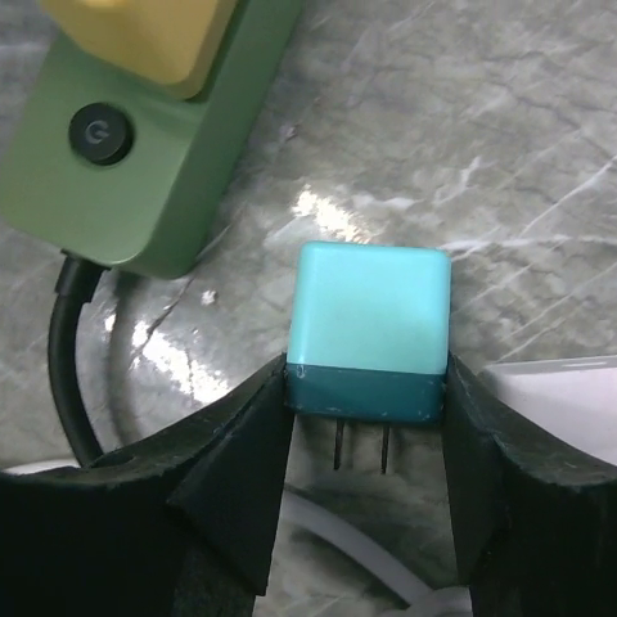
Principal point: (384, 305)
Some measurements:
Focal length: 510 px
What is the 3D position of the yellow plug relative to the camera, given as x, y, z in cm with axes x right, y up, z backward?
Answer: -4.3, 5.2, -9.9
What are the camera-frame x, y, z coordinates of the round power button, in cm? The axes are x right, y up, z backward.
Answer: -7.1, 4.4, -12.6
